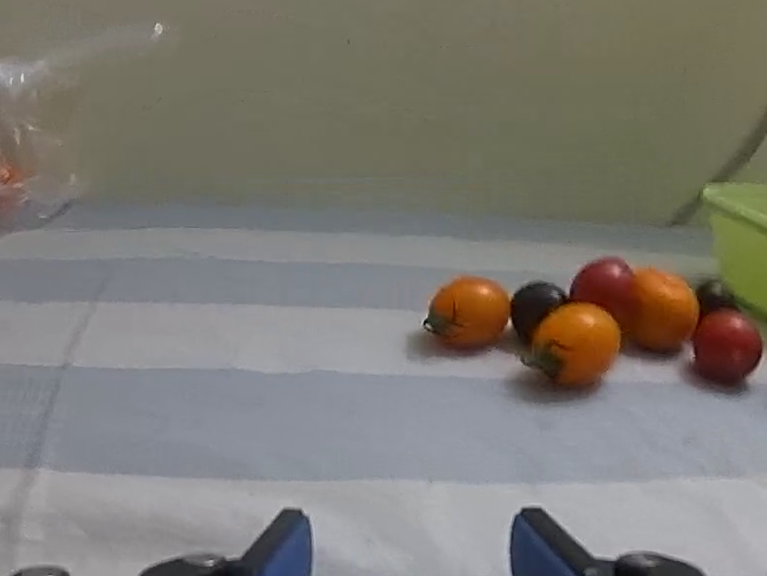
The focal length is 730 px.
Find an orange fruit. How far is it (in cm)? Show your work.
Pixel: (466, 316)
Endpoints: (432, 300), (506, 325)
Span in the image = √((506 − 432)² + (325 − 300)²) = 78 px
True span ≈ 3.1 cm
Distance from the camera = focal length × true span ÷ span in the image = 730 × 3.1 ÷ 78 = 29.0 cm
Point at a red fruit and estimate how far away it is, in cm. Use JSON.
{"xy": [729, 348], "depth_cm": 27.5}
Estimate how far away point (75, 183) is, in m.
0.43
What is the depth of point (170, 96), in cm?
42.4
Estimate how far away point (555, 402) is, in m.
0.26
